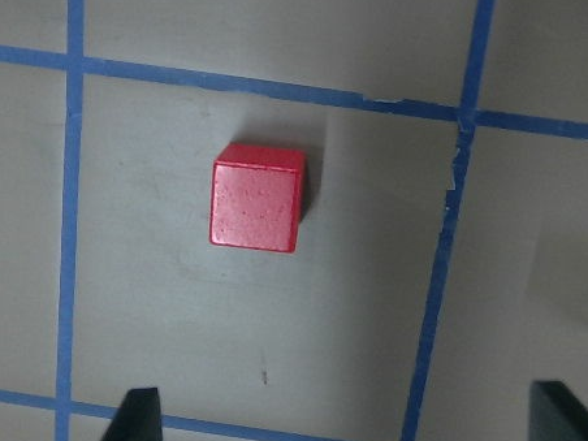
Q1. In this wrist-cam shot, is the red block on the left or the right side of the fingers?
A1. The red block? left.

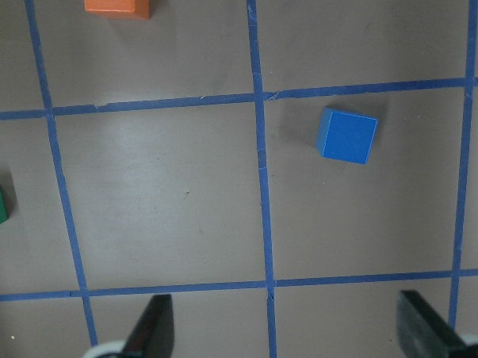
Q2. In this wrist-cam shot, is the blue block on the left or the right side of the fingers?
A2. The blue block? right.

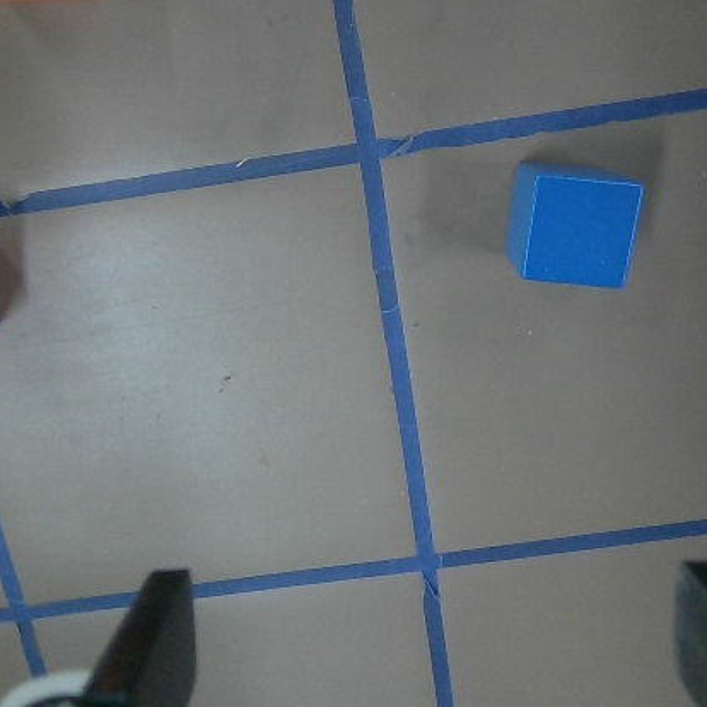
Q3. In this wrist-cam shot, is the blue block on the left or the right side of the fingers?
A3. The blue block? right.

